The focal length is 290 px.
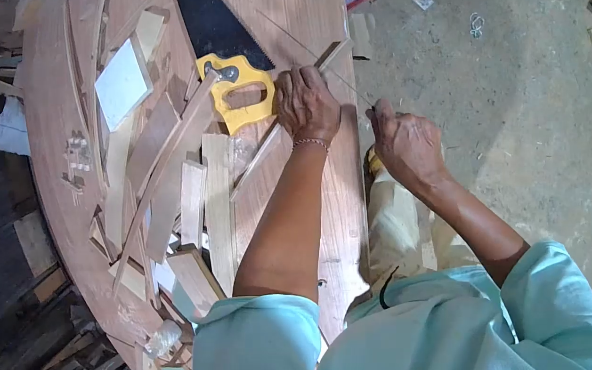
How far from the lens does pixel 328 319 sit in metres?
0.522

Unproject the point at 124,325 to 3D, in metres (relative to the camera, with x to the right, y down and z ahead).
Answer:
(-0.675, 0.498, 0.869)

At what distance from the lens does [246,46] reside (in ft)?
1.317

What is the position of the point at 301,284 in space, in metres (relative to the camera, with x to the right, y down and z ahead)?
(0.003, 0.080, 0.225)

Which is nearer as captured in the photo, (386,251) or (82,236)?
(386,251)

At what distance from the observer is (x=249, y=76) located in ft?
1.315

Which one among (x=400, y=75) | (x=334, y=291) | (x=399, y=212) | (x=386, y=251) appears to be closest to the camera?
(x=334, y=291)

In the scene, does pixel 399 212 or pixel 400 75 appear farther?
pixel 400 75

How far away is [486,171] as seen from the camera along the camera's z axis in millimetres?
1004

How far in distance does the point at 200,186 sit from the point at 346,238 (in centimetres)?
25.7

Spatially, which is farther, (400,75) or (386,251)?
(400,75)

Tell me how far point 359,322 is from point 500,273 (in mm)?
173

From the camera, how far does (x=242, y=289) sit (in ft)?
0.718

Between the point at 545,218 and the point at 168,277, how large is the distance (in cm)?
145.6

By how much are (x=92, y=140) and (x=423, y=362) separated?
716mm

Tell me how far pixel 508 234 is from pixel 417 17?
97.6 centimetres

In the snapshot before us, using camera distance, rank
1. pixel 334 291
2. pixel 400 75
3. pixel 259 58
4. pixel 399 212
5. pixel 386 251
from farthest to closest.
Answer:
pixel 400 75 > pixel 399 212 > pixel 386 251 > pixel 334 291 > pixel 259 58

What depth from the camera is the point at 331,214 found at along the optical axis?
0.450m

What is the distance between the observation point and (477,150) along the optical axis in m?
0.997

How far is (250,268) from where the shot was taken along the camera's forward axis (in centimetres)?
22.9

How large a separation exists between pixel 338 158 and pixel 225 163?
0.593 ft

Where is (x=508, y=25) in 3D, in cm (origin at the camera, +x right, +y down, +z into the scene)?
(76.1, -64.6, 75.3)

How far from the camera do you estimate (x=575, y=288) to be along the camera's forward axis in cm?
16.2
